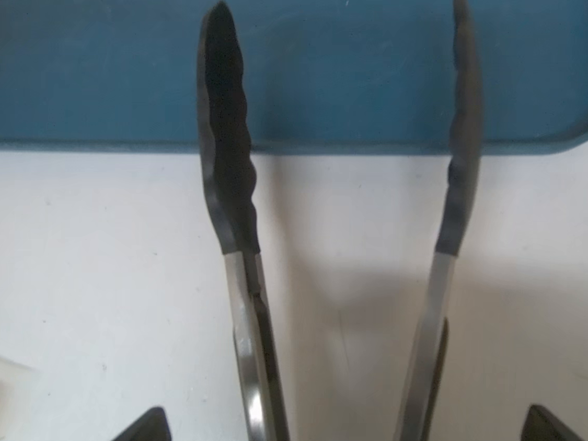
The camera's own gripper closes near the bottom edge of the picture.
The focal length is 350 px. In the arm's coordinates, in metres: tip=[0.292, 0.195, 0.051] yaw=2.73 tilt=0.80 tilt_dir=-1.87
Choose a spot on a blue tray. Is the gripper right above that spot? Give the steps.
Blue tray: at (34, 44)
Going straight down, the gripper lands at: (353, 410)
Offset right in the image ≈ -0.174 m
Offset up in the image ≈ 0.167 m
Image right, in the arm's axes = (cos(yaw), sin(yaw)) = (cos(2.73), sin(2.73)) = (-0.916, 0.400)
Image up, in the arm's axes = (-sin(yaw), cos(yaw)) = (-0.400, -0.916)
Move = offset right × image right + offset up × image up = -0.174 × (-0.916, 0.400) + 0.167 × (-0.400, -0.916) = (0.093, -0.223) m
Target = tip + move = (0.292, 0.195) + (0.093, -0.223) = (0.385, -0.028) m
Distance to move = √(0.093² + (-0.223)²) = 0.242 m
Lined up (within 0.02 m)? 0.242 ≥ 0.02, so no
